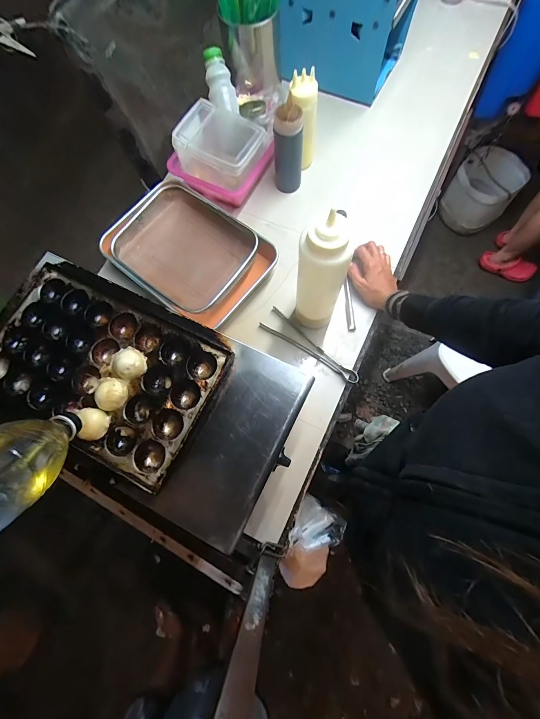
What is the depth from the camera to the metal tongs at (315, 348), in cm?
61.0
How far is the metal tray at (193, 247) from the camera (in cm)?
66.7
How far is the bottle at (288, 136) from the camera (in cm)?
64.1
